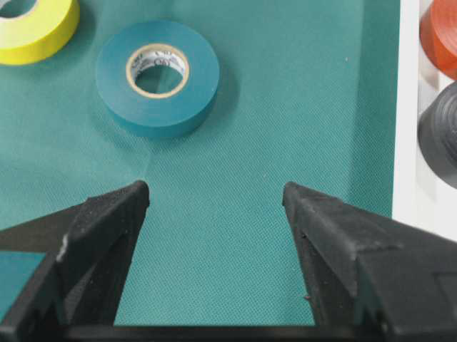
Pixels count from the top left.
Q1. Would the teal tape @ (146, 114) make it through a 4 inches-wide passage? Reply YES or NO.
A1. YES.

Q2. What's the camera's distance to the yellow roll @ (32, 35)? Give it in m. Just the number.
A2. 0.275

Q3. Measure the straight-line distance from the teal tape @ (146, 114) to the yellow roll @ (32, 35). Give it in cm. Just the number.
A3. 8.6

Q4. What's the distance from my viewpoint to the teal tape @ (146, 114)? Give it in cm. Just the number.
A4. 26.1

